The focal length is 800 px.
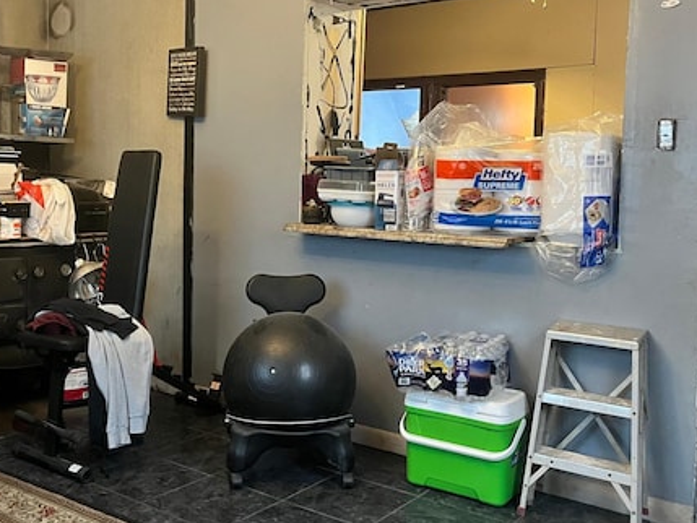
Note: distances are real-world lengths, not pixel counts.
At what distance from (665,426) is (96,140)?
3509 millimetres

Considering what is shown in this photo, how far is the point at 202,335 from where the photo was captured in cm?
436

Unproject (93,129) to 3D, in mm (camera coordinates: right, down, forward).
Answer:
(-1586, -823, 4822)

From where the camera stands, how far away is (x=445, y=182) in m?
3.36

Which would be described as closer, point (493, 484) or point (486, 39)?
point (493, 484)

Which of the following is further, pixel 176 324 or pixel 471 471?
pixel 176 324

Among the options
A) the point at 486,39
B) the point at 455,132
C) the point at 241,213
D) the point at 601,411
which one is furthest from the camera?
the point at 486,39

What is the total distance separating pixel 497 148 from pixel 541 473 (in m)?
1.27

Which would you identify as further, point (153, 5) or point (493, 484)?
point (153, 5)

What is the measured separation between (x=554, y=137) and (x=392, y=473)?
1542mm

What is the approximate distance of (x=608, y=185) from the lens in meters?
3.04

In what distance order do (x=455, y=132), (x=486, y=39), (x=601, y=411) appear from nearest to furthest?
(x=601, y=411) < (x=455, y=132) < (x=486, y=39)

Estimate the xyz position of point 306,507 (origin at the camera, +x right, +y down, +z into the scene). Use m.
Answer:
(-0.16, 0.92, 3.04)

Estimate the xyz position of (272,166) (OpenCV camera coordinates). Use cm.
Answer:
(-39, -48, 399)

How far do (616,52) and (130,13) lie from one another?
145 inches

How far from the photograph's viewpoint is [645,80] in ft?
9.84

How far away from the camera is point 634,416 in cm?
287

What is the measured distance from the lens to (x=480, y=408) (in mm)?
3079

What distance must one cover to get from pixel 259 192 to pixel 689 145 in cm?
201

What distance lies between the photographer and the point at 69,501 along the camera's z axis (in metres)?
2.95

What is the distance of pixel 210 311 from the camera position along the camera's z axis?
4.31 meters

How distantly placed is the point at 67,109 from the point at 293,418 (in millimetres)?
2594

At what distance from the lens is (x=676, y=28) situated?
2.93 meters
